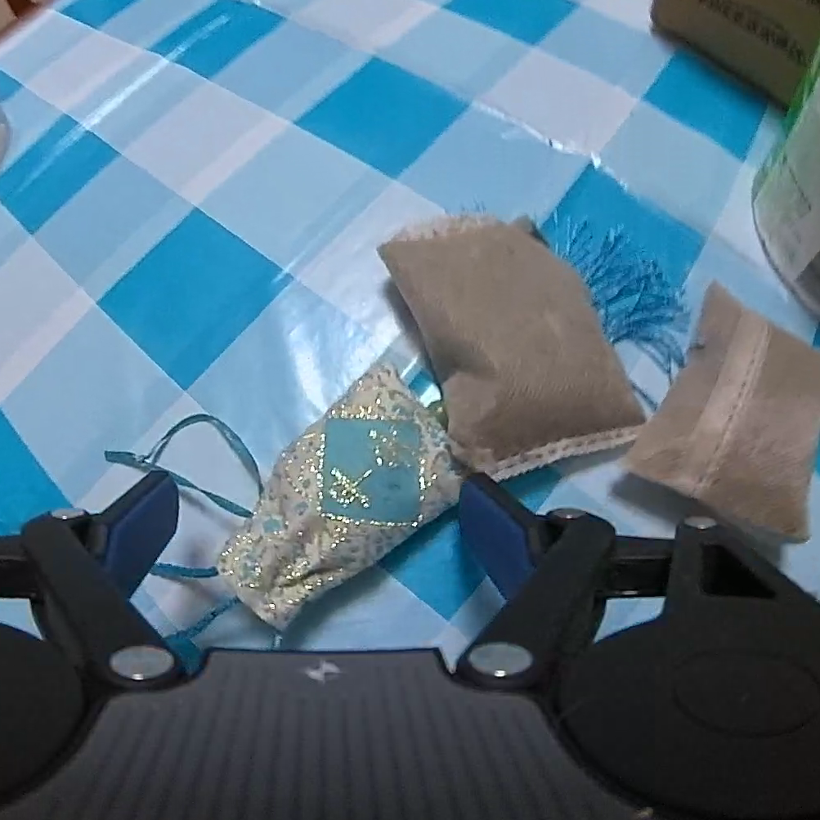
What gripper opening do I need for the patterned sachet at (352, 474), in inches?
Answer: Roughly 1.6 inches
How far off is the patterned sachet at (352, 474) from whoever took this picture, in inches?
Answer: Roughly 6.3 inches
